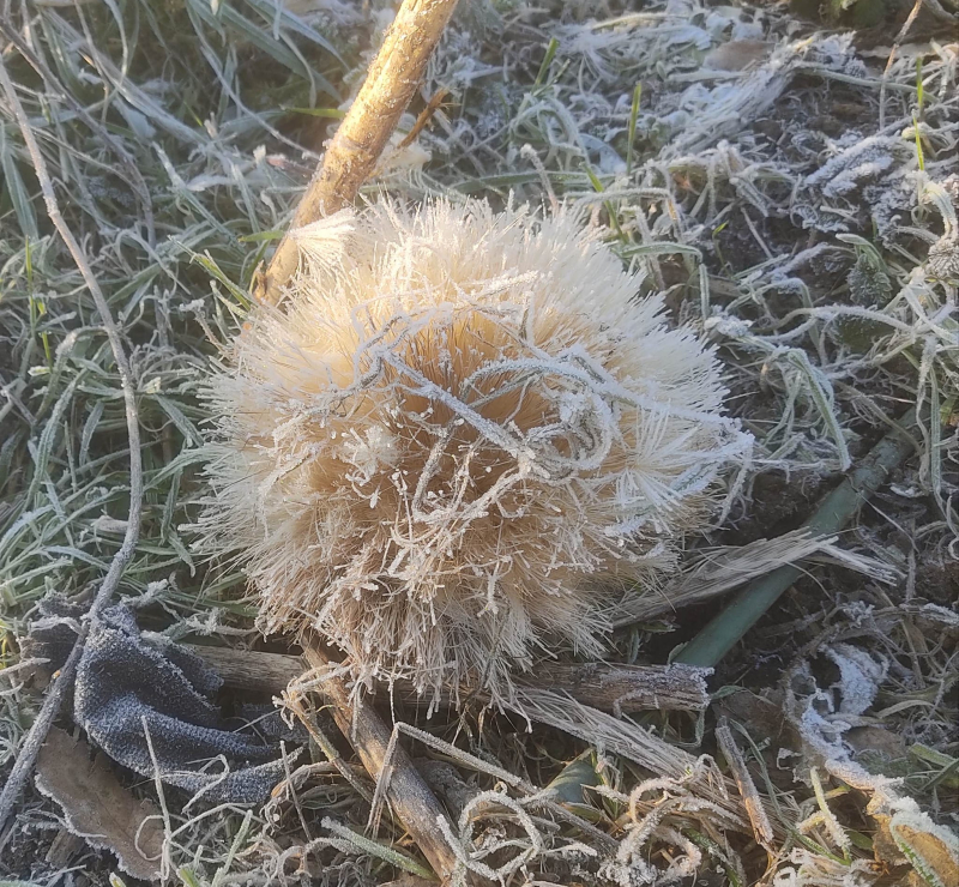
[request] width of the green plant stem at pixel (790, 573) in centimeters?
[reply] About 1.1 cm.
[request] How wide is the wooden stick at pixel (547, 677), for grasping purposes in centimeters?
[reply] About 0.9 cm.
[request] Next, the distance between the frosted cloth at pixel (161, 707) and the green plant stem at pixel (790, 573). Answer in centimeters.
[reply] About 15.4 cm.
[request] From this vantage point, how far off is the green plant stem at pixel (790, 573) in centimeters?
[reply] About 26.7 cm.
